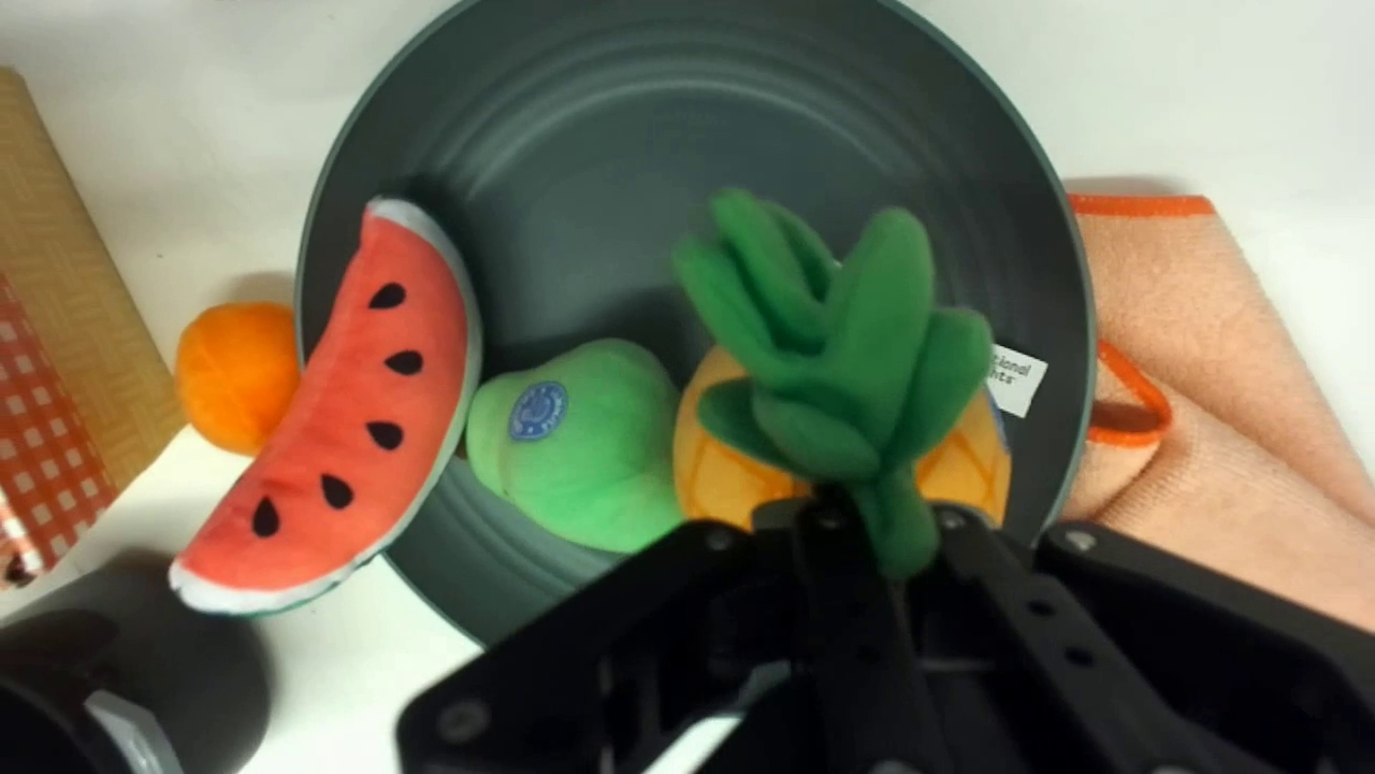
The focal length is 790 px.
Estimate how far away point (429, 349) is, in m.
0.237
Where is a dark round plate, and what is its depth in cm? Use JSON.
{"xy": [643, 194], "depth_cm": 25.4}
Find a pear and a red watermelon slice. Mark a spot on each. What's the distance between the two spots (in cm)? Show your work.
Pear: pixel (579, 450), depth ~ 22.5 cm
Red watermelon slice: pixel (355, 418), depth ~ 23.6 cm
Offset in the image plane ~ 6.9 cm
Depth offset = 23.6 - 22.5 = 1.1 cm
Distance = sqrt(offset in the image plane**2 + depth offset**2) = sqrt(6.9**2 + 1.1**2) = 7.0 cm
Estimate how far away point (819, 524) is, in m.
0.126
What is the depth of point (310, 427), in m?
0.236
